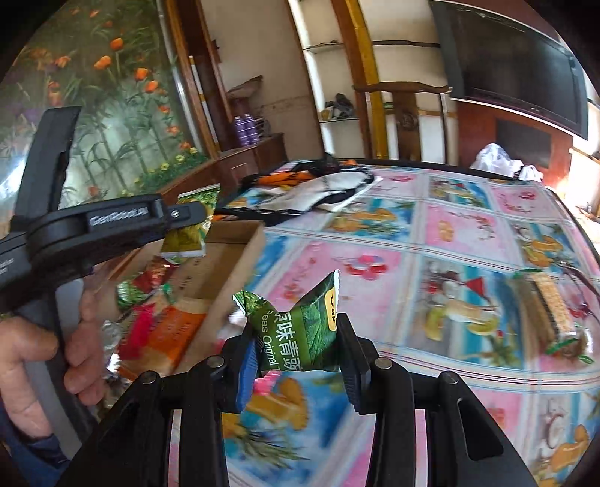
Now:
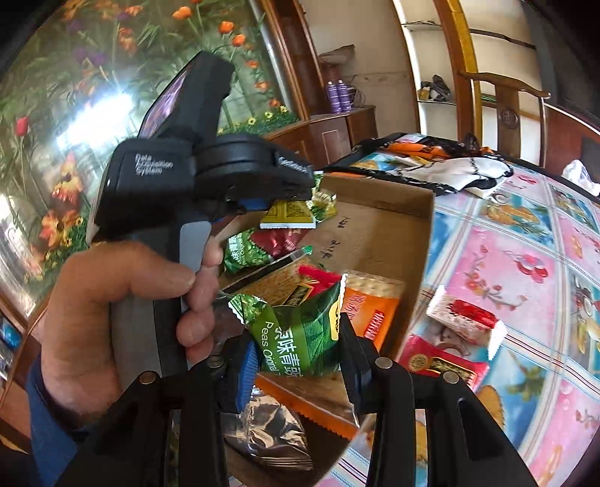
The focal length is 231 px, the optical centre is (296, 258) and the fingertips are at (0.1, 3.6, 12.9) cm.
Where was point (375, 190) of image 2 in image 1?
[220, 229]
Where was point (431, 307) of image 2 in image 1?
[234, 318]
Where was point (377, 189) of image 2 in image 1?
[221, 228]
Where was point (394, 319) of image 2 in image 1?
[194, 332]
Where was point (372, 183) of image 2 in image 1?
[218, 224]
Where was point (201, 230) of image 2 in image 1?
[73, 290]
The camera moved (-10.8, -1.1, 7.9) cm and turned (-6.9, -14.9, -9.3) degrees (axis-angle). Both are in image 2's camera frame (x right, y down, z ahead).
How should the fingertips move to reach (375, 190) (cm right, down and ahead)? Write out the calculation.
In image 1: (220, 229)
Lens distortion: too large to triangulate
Depth ≈ 25.7 cm
Right of the camera ≈ 9.6 cm
Down from the camera ≈ -8.2 cm
Offset = (right, down, depth) - fingertips = (9.6, -8.2, 25.7) - (0.1, 3.6, 12.9) = (9.5, -11.8, 12.8) cm
Would the fingertips close on that exact spot? no
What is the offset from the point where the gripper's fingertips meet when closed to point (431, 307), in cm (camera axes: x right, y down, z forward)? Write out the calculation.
In image 1: (234, 318)
Lens distortion: too large to triangulate
Depth ≈ 14.9 cm
Right of the camera ≈ 10.1 cm
Down from the camera ≈ 3.6 cm
Offset = (right, down, depth) - fingertips = (10.1, 3.6, 14.9) - (0.1, 3.6, 12.9) = (10.0, 0.0, 2.0) cm
Would the fingertips close on that exact spot? no
